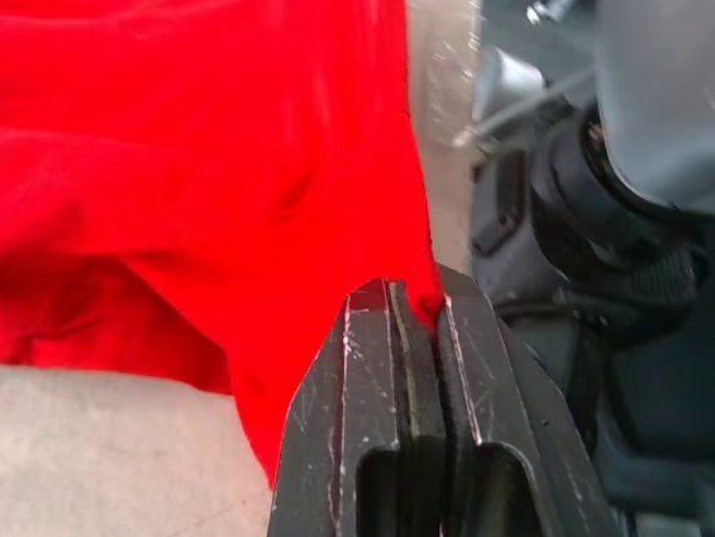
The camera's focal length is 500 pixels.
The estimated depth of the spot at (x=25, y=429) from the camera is 5.0 inches.
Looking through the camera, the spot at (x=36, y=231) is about 5.2 inches away.
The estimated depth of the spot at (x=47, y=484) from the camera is 4.8 inches.
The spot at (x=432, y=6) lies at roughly 8.9 inches from the camera.
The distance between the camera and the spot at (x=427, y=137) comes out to 7.4 inches.
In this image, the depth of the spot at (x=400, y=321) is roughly 2.8 inches.
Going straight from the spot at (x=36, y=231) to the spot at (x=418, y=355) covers 4.5 inches.
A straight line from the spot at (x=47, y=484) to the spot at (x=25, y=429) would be 0.6 inches long.
